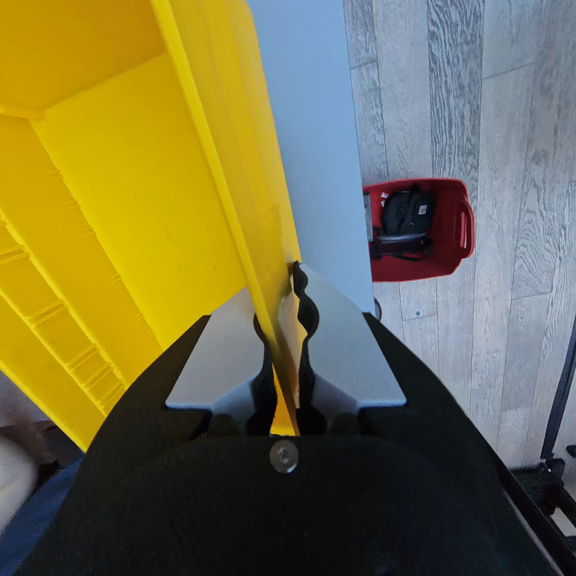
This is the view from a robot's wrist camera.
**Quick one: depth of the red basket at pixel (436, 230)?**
Depth: 926 mm.

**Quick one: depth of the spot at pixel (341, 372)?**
Depth: 72 mm.

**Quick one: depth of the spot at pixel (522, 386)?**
Depth: 1332 mm.

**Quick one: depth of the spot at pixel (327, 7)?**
Depth: 235 mm.

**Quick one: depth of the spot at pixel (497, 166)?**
Depth: 920 mm.

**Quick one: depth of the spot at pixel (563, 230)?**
Depth: 1002 mm.

